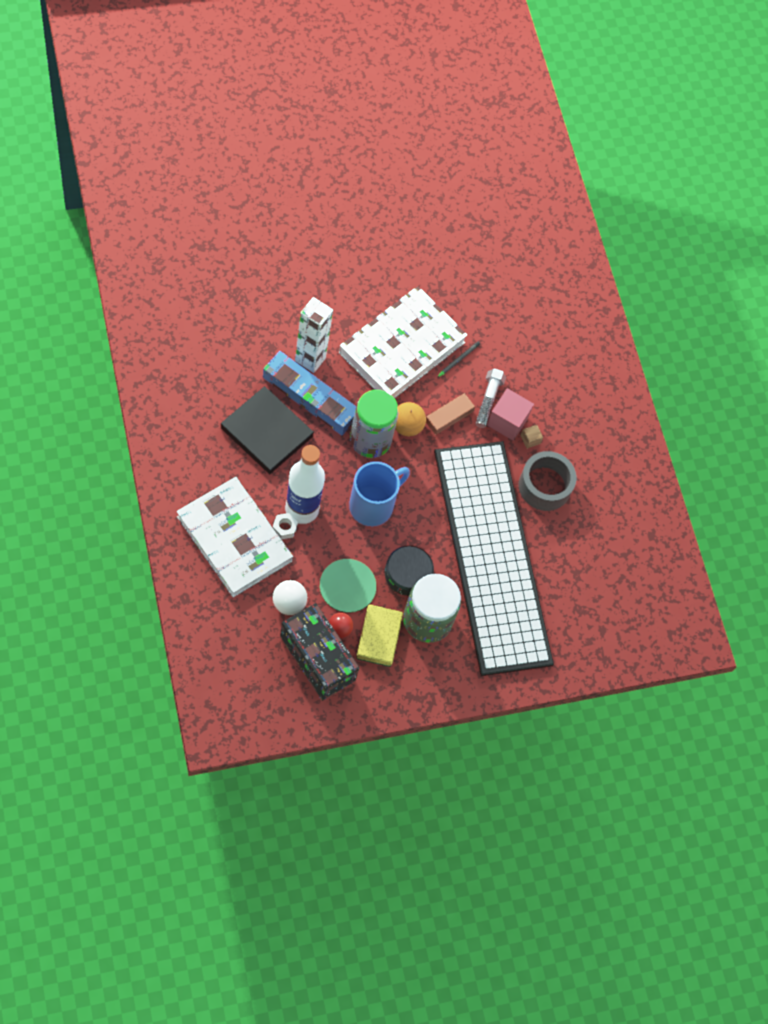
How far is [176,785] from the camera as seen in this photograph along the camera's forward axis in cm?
359.6

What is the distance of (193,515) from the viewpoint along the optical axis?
2945mm

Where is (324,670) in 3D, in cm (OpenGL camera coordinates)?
(-9.9, -26.5, -280.6)

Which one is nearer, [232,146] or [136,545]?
[232,146]

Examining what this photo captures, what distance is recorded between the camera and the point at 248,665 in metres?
2.874

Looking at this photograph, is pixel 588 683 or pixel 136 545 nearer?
pixel 588 683

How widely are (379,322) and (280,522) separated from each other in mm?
439

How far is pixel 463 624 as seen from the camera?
2945 millimetres

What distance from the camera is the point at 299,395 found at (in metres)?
3.050

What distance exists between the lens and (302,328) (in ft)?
9.824

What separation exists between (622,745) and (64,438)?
1454 mm

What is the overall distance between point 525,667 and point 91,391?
1.496 metres

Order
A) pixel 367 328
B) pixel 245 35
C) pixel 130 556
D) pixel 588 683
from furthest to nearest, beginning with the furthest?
pixel 130 556
pixel 245 35
pixel 367 328
pixel 588 683

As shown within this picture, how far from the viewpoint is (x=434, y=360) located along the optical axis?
122.52 inches

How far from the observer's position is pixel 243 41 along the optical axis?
3.390 m

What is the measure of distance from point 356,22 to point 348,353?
2.574 ft

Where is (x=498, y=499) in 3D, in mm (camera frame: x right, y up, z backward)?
(207, 23, -3029)
